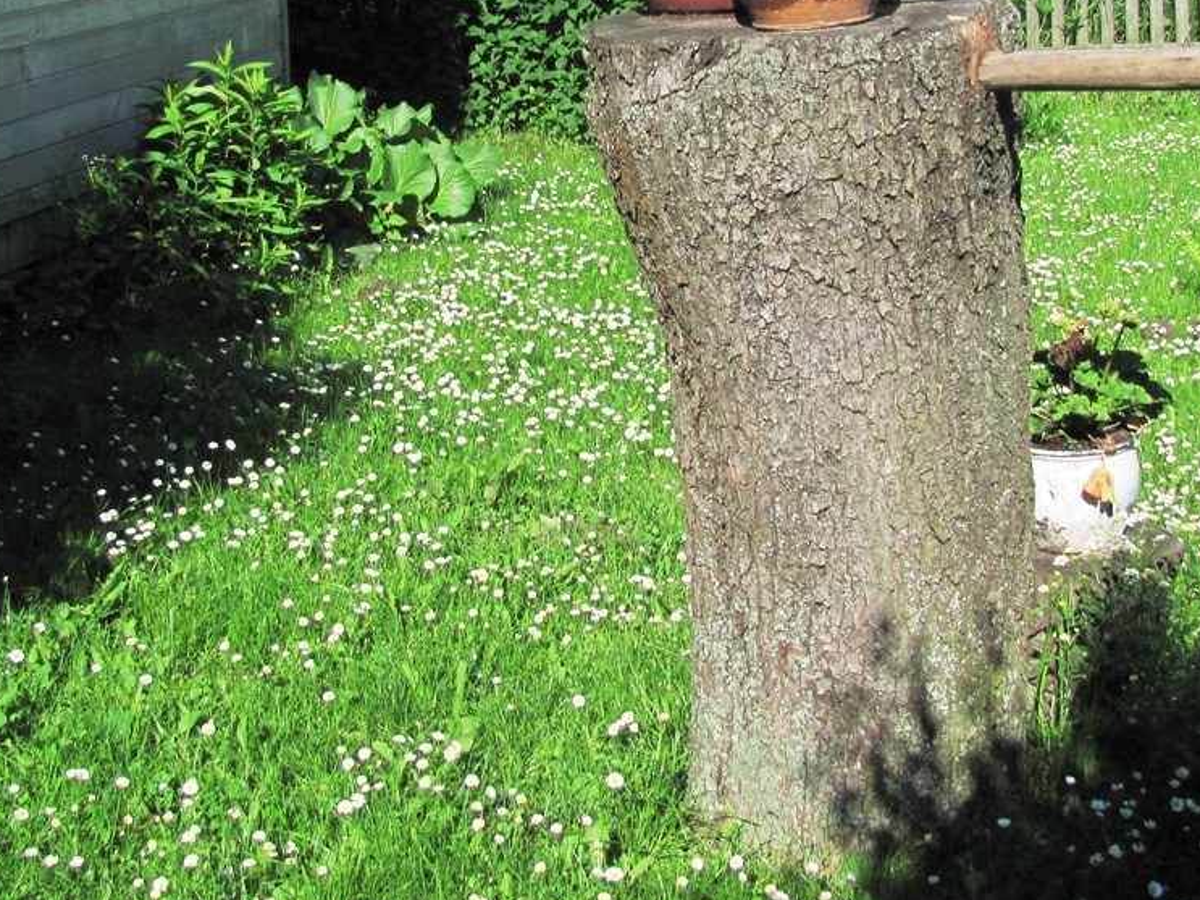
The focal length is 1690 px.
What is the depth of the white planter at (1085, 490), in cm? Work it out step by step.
Edge pixels: (1085, 449), (1085, 552)
Actual span ~ 25.3 cm
Span in the image = 552 - 449 = 103 px
Distance = focal length * actual span / span in the image = 1690 * 25.3 / 103 = 415.1 cm
